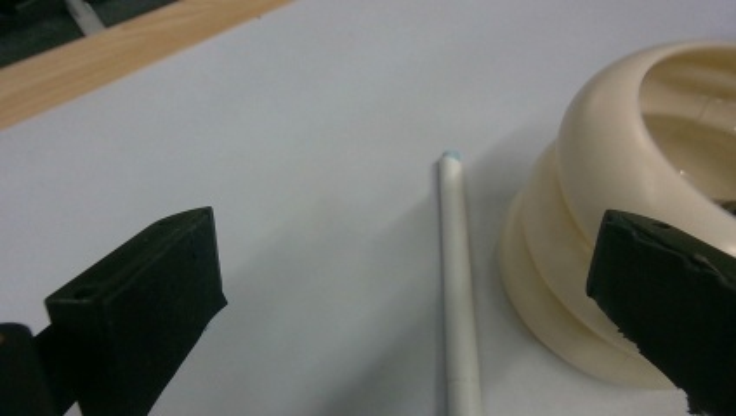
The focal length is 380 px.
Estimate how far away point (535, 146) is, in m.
0.226
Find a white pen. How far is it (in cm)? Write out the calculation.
Pixel: (460, 338)
Opposite edges: (443, 284), (471, 282)
Apparent size = sqrt((471 - 443)^2 + (284 - 282)^2) = 28 px
Real size ≈ 1.3 cm
Depth = focal length * real size / apparent size = 380 * 1.3 / 28 = 17.6 cm
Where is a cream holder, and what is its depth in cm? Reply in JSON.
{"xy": [639, 158], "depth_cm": 9.7}
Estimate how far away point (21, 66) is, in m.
0.286
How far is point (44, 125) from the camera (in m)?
0.230
